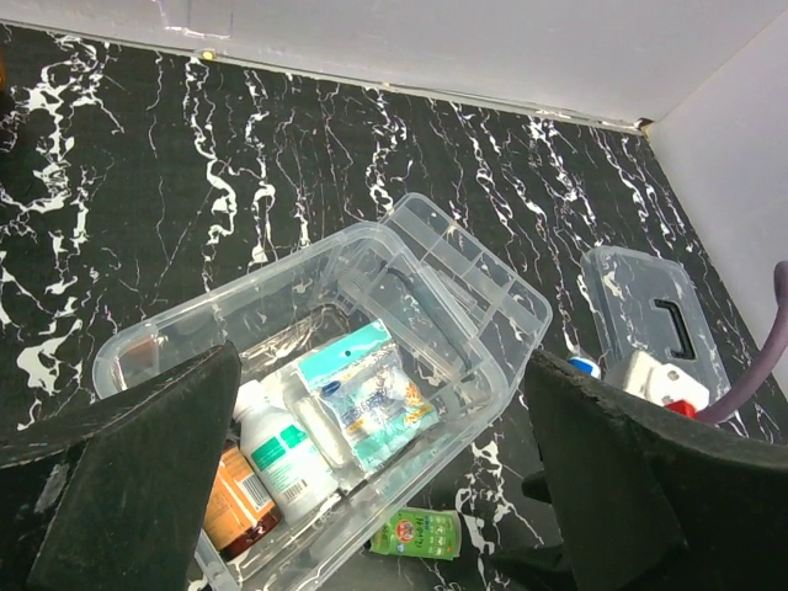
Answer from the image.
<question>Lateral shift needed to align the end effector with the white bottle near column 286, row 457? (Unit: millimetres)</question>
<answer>left: 66</answer>
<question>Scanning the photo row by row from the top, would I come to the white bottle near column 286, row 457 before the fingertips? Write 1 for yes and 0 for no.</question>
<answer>0</answer>
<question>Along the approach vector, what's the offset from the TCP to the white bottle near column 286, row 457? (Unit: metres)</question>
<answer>0.05</answer>
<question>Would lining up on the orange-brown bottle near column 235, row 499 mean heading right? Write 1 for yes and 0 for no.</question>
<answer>0</answer>
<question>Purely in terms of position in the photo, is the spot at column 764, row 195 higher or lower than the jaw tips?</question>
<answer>higher</answer>
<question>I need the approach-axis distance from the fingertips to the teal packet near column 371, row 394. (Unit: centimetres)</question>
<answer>10</answer>
